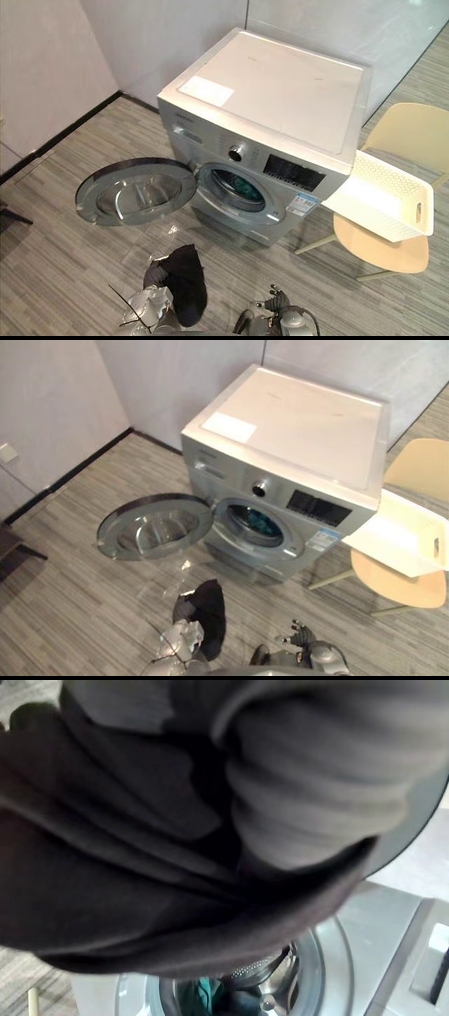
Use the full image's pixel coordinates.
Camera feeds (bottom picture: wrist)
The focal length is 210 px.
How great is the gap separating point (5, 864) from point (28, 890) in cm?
1.3

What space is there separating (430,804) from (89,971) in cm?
36.8

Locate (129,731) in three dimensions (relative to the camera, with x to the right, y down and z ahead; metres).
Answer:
(-0.034, -0.041, 0.071)

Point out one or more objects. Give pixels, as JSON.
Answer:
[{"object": "dark garment", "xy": [119, 890]}]

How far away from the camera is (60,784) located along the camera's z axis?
0.075m

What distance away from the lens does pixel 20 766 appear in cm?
7.5

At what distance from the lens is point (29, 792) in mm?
72

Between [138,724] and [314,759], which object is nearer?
[314,759]

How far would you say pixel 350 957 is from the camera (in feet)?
1.069

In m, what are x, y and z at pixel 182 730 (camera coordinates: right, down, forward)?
(-0.015, -0.039, 0.067)

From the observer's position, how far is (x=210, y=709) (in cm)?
4.8

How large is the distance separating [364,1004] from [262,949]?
0.310 metres

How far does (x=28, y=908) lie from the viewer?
72 millimetres

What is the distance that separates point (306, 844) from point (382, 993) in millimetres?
339

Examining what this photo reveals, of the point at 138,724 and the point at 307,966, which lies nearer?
the point at 138,724

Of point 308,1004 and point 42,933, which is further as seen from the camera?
point 308,1004

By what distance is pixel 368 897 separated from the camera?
1.234ft

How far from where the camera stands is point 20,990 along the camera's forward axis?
58.6 centimetres
